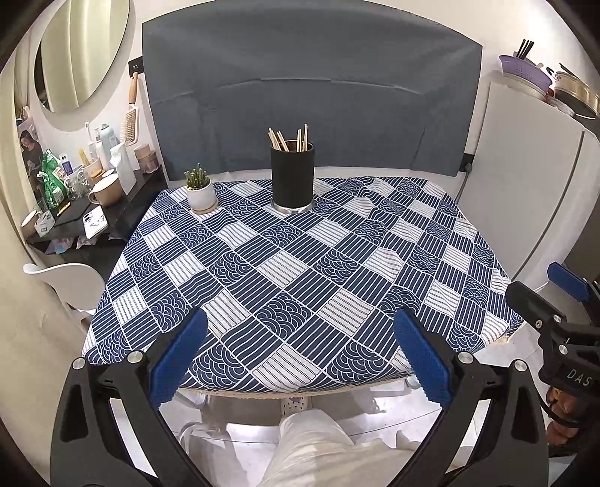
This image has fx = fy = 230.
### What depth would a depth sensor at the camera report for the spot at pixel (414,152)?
About 28.8 inches

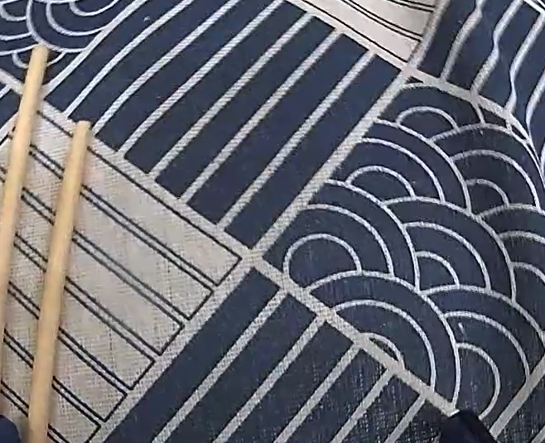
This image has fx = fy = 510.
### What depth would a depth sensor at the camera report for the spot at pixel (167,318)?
About 4.5 inches

